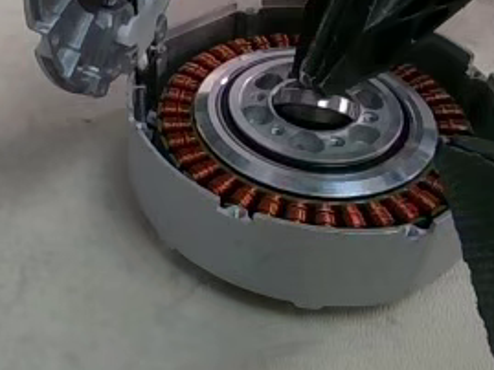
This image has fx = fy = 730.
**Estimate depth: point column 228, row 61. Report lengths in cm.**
16.0 centimeters

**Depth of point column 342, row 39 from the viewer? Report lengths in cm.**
14.4 centimeters

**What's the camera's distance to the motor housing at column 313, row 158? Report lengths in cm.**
14.1 centimeters

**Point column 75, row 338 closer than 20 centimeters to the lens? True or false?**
True

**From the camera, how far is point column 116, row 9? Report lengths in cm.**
13.0 centimeters

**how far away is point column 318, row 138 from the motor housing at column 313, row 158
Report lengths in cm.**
0.6 centimeters

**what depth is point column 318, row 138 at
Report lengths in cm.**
14.5 centimeters

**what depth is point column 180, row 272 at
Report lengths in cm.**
14.4 centimeters

